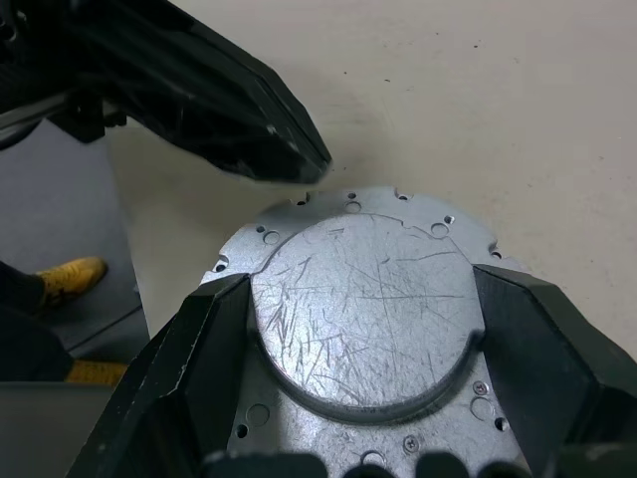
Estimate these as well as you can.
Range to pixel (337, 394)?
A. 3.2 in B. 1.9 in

A

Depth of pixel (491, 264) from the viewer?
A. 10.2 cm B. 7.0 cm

A

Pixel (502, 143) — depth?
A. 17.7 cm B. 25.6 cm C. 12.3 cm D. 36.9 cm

A

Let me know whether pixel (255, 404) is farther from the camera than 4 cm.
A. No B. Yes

B

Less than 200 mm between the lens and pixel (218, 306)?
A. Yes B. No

A

